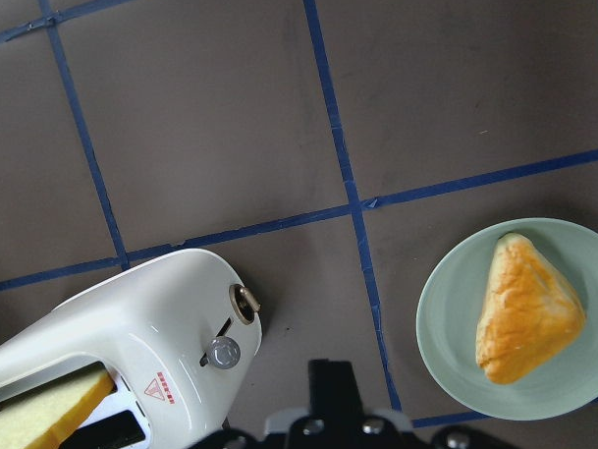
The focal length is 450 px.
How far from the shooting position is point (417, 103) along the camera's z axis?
40.8cm

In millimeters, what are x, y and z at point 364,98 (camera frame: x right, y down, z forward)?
(60, -114, 412)

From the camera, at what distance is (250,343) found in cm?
41.6

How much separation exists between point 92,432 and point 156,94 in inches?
11.61

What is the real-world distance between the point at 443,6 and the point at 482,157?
5.35 inches

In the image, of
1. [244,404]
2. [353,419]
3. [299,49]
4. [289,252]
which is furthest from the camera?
[244,404]

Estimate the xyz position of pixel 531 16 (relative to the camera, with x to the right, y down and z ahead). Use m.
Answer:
(0.197, -0.176, 0.381)

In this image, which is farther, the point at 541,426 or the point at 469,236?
the point at 541,426

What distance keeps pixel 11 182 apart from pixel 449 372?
48.6 centimetres

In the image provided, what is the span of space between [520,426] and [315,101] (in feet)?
1.282

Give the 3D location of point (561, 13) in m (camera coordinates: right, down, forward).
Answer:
(0.221, -0.178, 0.378)

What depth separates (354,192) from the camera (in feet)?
1.419

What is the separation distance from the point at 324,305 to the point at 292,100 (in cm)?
20.4

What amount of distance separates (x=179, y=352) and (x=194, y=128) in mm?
218

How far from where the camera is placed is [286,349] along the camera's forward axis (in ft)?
1.568

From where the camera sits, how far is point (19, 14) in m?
0.428

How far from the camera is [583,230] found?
398mm

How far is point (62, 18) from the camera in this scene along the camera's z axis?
42.5cm

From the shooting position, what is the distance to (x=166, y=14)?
41.4 centimetres

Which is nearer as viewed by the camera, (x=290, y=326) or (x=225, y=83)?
(x=225, y=83)

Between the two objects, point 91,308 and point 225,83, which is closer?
point 91,308

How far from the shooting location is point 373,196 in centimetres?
43.2

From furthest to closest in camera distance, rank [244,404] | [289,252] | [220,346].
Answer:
[244,404] > [289,252] > [220,346]
